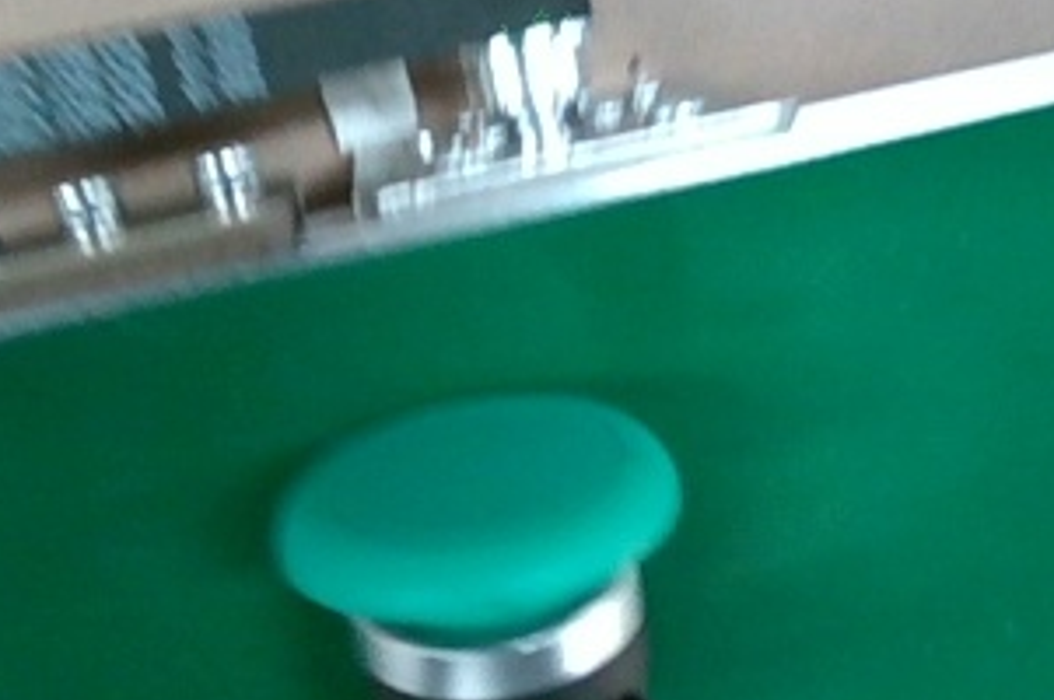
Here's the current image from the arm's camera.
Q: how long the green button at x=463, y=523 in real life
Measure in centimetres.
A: ~4.3 centimetres
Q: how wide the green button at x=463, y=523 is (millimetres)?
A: ~26 millimetres
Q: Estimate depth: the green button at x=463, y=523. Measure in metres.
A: ~0.141 metres
